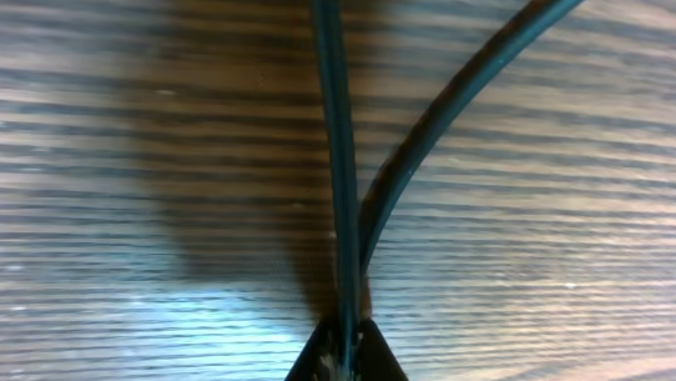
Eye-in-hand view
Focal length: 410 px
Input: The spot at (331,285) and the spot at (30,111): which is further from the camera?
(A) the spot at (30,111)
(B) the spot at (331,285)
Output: (B)
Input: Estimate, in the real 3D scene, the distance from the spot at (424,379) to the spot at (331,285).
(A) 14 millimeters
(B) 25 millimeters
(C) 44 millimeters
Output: (C)
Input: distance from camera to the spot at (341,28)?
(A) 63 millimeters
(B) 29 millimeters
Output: (A)
